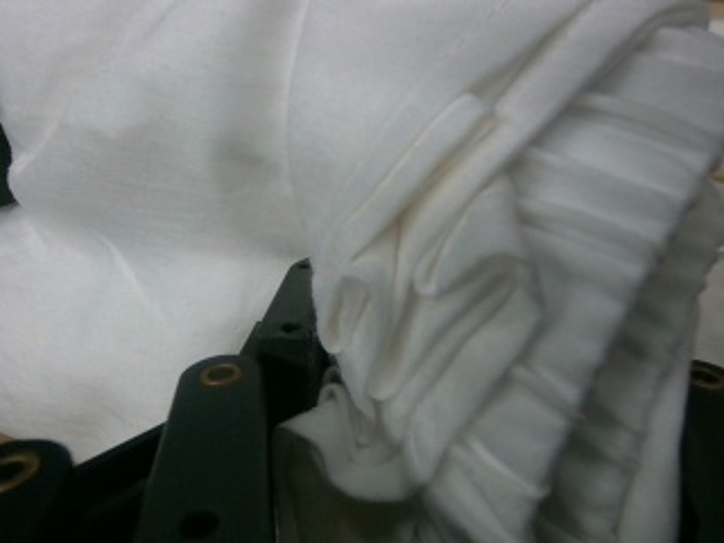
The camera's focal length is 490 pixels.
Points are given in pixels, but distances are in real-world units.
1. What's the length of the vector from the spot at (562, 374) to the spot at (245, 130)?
76 mm
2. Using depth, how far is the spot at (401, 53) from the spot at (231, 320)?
79 mm
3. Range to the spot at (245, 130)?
101 mm
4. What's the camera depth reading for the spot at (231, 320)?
123 mm
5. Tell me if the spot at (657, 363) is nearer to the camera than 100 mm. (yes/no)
yes
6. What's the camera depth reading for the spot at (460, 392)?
58 mm
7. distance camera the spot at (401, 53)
67 mm
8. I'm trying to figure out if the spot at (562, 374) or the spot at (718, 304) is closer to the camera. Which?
the spot at (562, 374)
